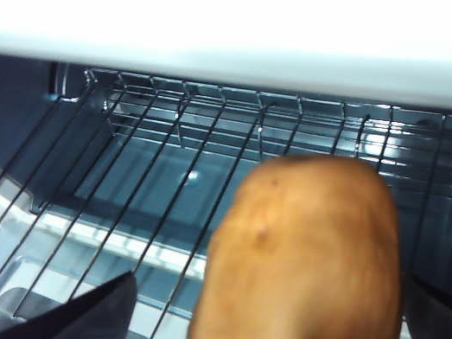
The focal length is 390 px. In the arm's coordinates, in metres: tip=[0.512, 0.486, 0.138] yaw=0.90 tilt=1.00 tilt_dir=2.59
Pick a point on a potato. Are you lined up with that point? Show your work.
Potato: pixel (302, 277)
Spot straight below the gripper: (274, 281)
Error right in the picture ≈ 0.013 m
Error up in the picture ≈ -0.018 m
Picture right, in the arm's axes = (cos(yaw), sin(yaw)) = (cos(0.90), sin(0.90)) = (0.622, 0.783)
Picture up, in the arm's axes = (-sin(yaw), cos(yaw)) = (-0.783, 0.622)
Move = error right * picture right + error up * picture up = 0.013 * (0.622, 0.783) + (-0.018) * (-0.783, 0.622) = (0.022, -0.001) m
New position = tip + move = (0.512, 0.486) + (0.022, -0.001) = (0.534, 0.485) m
Distance to move = sqrt(0.022^2 + (-0.001)^2) = 0.022 m
Lined up (within 0.02 m)? 0.022 >= 0.02, so no
